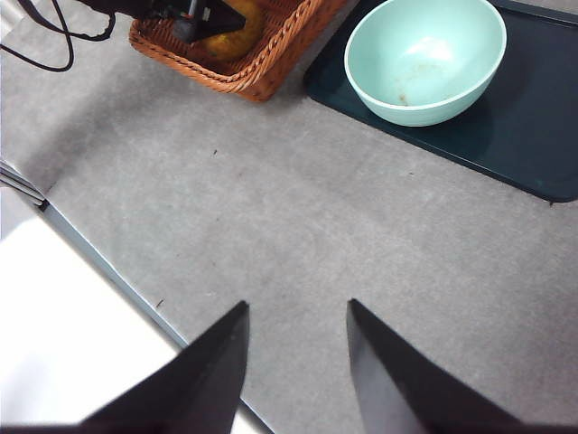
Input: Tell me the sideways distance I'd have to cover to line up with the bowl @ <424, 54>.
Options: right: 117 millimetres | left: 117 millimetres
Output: right: 117 millimetres
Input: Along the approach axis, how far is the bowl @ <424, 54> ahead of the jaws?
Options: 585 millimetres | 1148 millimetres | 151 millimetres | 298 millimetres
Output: 298 millimetres
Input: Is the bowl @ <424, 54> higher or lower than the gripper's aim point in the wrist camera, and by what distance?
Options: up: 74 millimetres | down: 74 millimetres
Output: up: 74 millimetres
